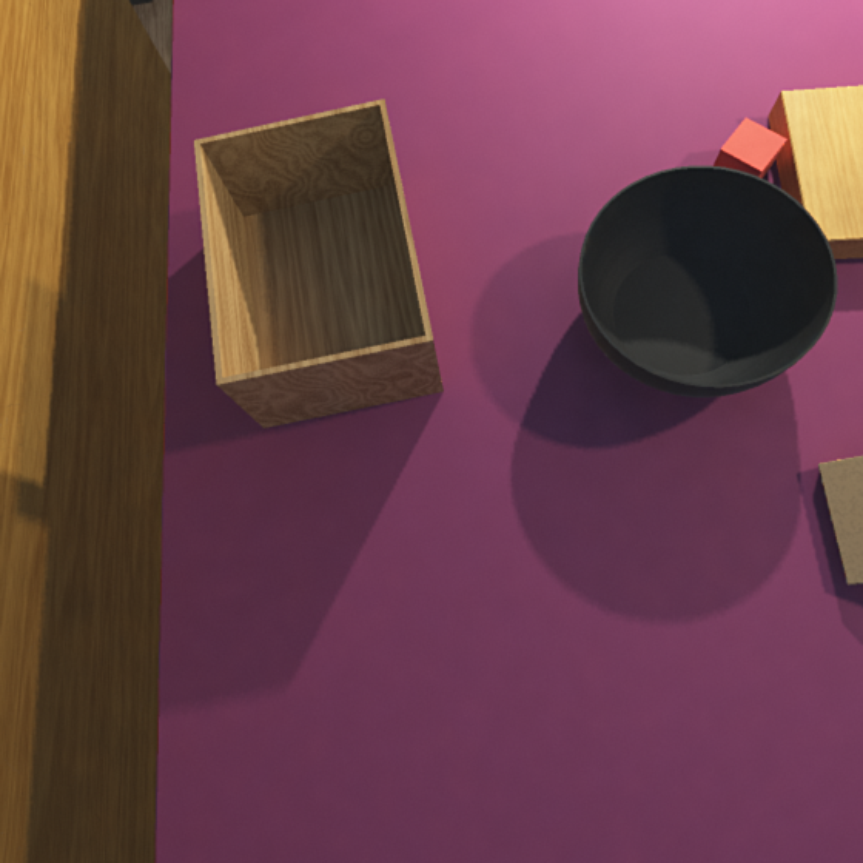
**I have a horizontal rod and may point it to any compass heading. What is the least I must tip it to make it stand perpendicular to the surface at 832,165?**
90 degrees

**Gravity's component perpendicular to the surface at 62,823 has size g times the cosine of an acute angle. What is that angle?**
90 degrees

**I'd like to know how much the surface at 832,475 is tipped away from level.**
31 degrees

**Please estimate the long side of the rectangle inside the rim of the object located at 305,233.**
16.5cm

